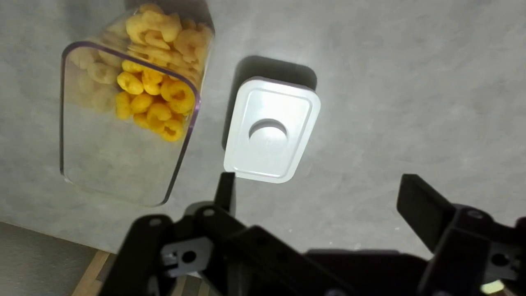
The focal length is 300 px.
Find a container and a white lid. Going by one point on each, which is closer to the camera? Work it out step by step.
Container: pixel (112, 64), depth ≈ 34.1 cm
White lid: pixel (276, 108), depth ≈ 38.5 cm
Compare the depths: 34.1 < 38.5
Closer: container
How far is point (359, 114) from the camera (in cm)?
41.8
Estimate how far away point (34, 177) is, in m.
0.50
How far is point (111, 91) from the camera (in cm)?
35.6
